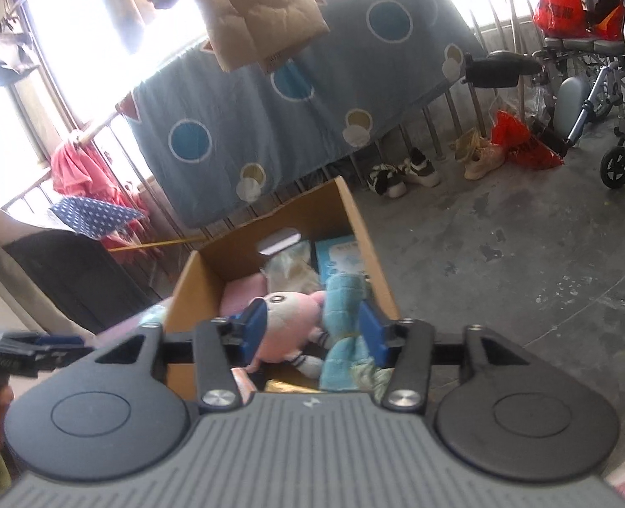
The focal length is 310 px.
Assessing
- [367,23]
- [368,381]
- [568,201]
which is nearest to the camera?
[368,381]

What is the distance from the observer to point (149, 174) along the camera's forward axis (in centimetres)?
153.3

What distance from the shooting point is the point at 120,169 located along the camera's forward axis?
151.1cm

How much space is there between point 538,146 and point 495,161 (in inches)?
9.02

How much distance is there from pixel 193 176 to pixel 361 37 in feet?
3.50

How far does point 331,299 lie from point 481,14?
1.73 m

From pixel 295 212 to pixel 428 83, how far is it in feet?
4.03

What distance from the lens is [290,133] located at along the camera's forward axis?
1405 mm

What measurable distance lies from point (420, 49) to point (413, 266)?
102.5cm

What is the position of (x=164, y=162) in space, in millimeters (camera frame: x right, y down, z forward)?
(-752, -458, 1420)

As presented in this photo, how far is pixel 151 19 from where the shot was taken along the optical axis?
27.65 inches

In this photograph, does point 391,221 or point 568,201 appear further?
point 391,221

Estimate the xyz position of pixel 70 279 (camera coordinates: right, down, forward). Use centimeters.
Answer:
(-79.9, 10.1, 80.8)

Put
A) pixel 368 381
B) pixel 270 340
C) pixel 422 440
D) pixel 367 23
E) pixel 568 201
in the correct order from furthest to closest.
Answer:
pixel 367 23 → pixel 568 201 → pixel 270 340 → pixel 368 381 → pixel 422 440

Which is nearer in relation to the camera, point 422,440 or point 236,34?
point 422,440

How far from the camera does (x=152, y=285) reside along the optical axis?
159.8 centimetres

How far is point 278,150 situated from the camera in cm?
145.0

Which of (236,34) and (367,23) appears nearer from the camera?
(236,34)

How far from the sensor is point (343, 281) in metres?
0.37

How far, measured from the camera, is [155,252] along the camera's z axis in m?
1.75

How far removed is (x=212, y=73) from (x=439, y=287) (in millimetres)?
1310

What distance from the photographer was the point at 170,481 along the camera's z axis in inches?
1.40

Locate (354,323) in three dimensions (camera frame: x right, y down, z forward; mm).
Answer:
(47, 77, 338)
